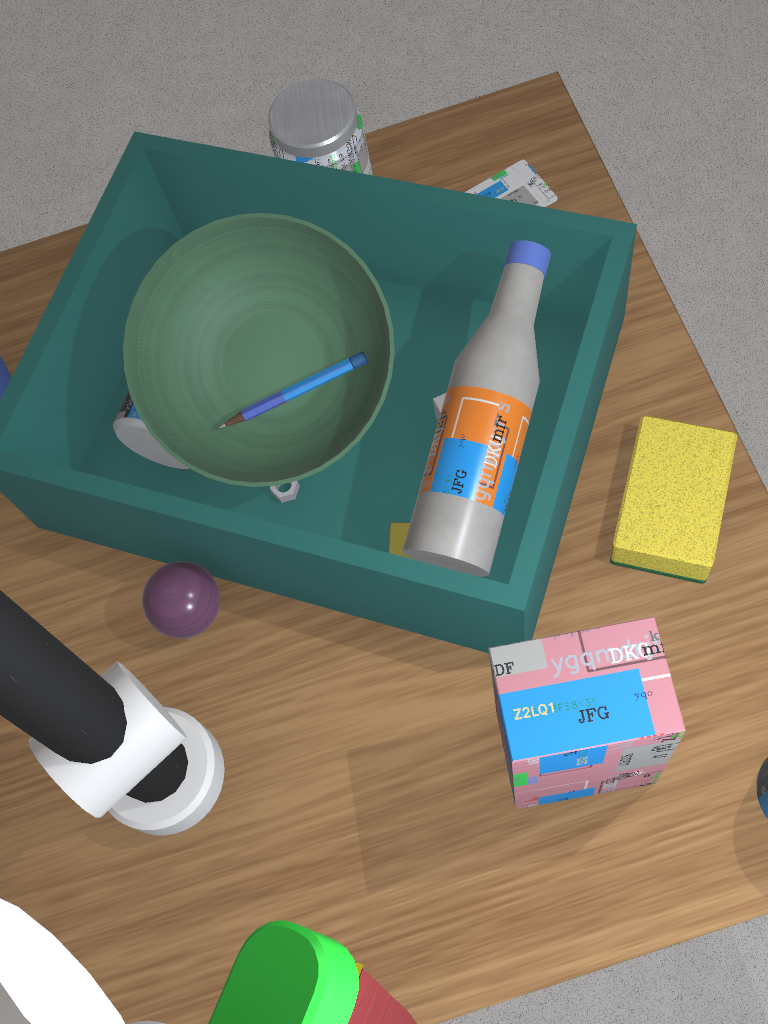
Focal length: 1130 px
**camera to the pencil at x=298, y=389 distance pls
A: 390 centimeters
B: 233 centimeters
C: 139 centimeters
D: 83 centimeters**
D: 83 centimeters

**Next: the ball at x=181, y=599 or the box at x=585, y=711, which is closer to the camera?
A: the ball
B: the box**
B: the box

**From where this photo was taken, how far away is point x=255, y=508?
A: 21 centimeters
B: 88 centimeters
C: 43 centimeters**
B: 88 centimeters

**The ball at x=181, y=599 is how far from the box at x=585, y=711?
A: 31 centimeters
B: 16 centimeters**
A: 31 centimeters

